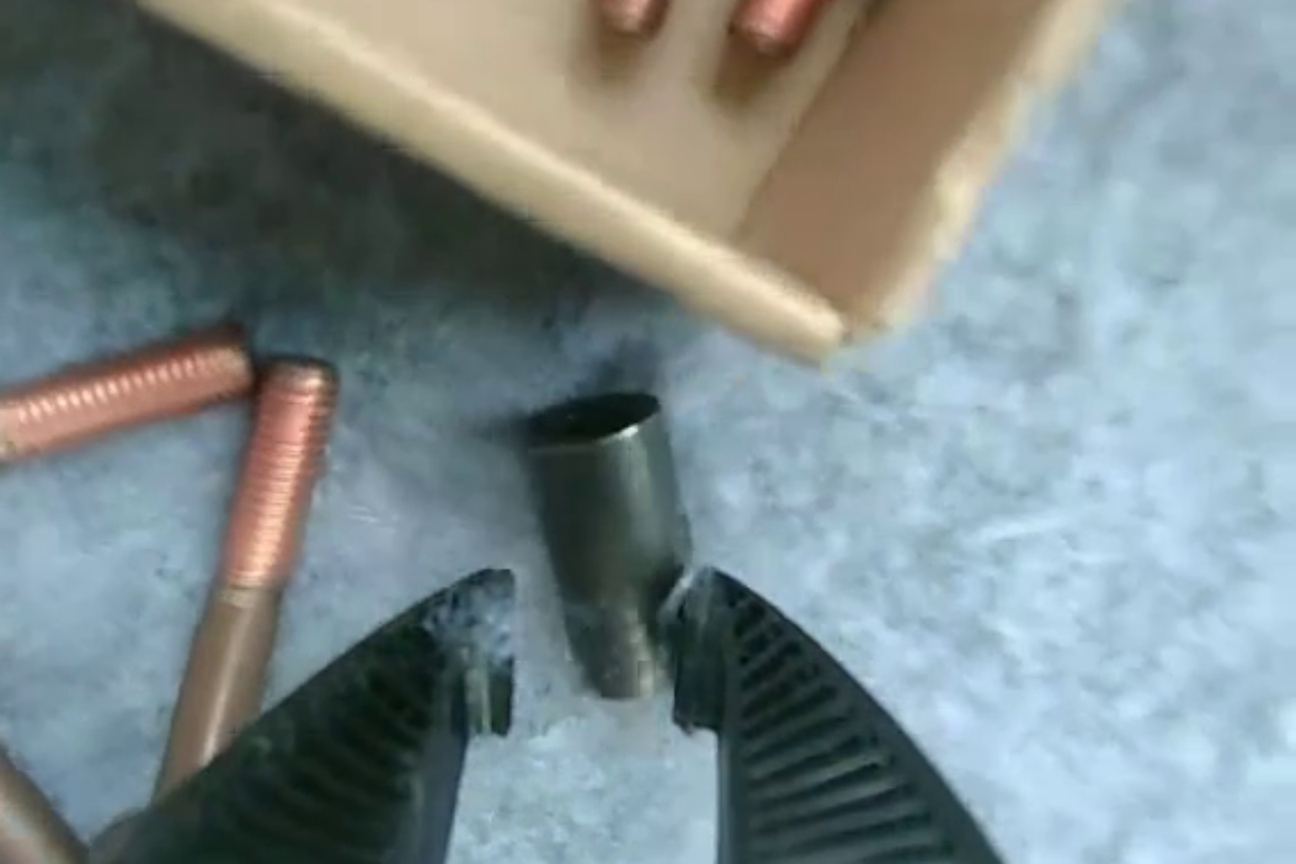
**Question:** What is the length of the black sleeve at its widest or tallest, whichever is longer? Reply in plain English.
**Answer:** Looks like 0.036 meters.

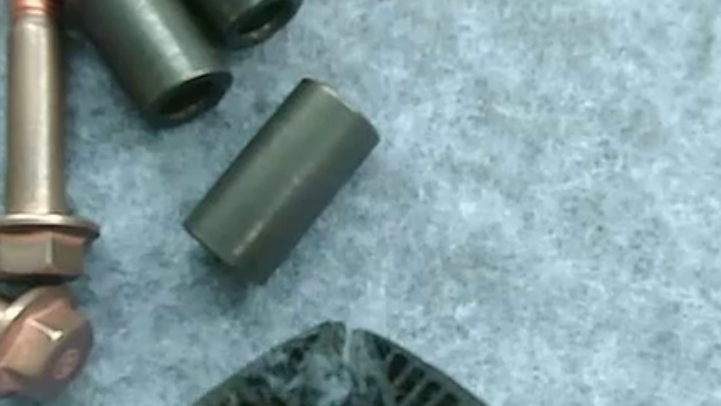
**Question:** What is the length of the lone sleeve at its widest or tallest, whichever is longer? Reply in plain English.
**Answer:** Looks like 0.033 meters.

